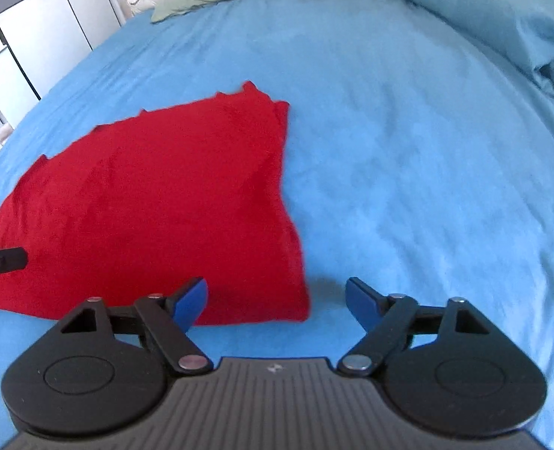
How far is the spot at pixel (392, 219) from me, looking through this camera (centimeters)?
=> 16.3
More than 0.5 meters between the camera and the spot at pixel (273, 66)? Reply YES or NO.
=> NO.
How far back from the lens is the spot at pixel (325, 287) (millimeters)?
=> 151
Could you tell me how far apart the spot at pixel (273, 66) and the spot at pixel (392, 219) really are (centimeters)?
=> 27.4
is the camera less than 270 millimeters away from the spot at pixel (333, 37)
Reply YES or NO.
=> NO.
